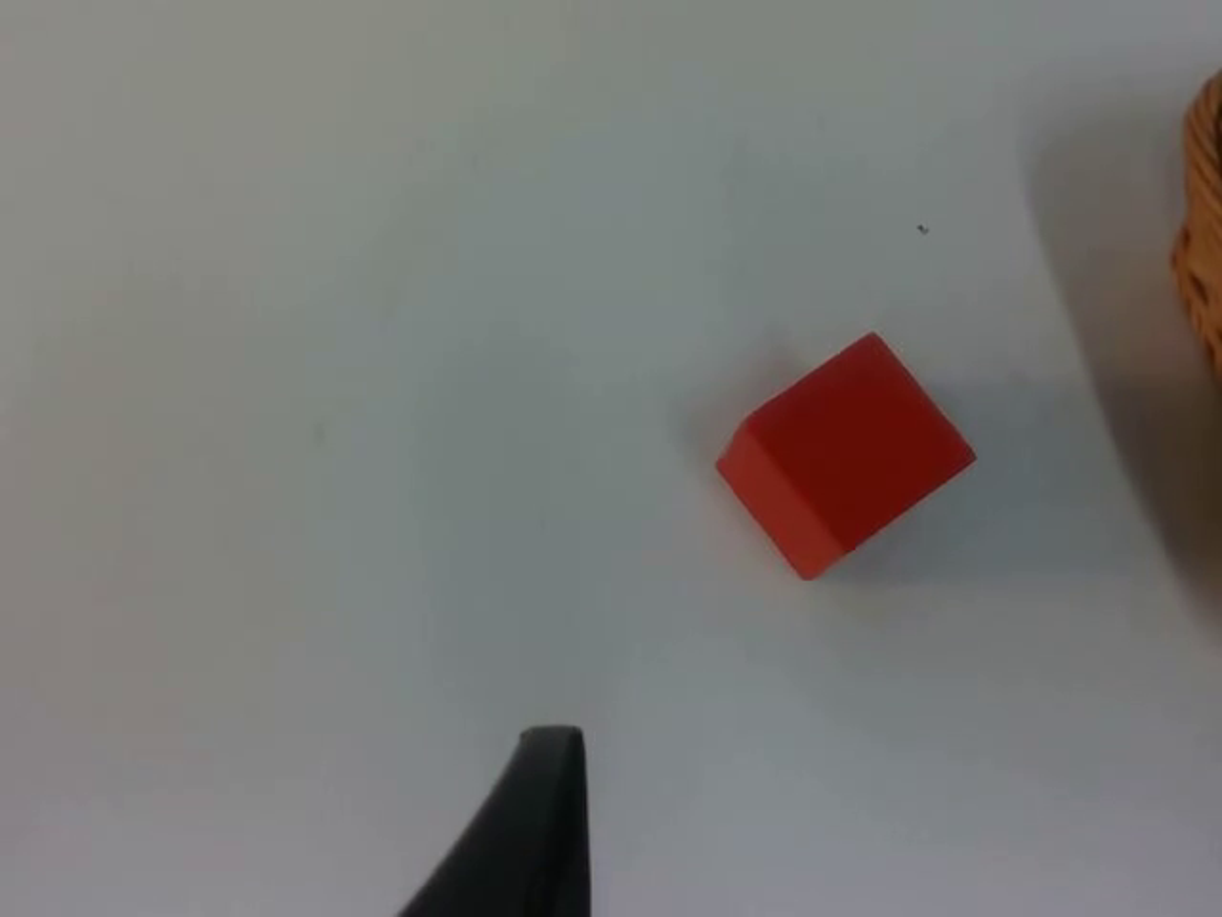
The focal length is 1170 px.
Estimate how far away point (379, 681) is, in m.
0.35
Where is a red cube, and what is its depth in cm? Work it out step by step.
Position in the image: (850, 444)
Edge pixels: (754, 516), (925, 391)
Span in the image = √((925 - 754)² + (516 - 391)²) = 212 px
True span ≈ 6.4 cm
Depth = focal length × true span / span in the image = 1170 × 6.4 / 212 = 35.3 cm
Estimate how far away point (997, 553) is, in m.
0.38
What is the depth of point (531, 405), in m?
0.38
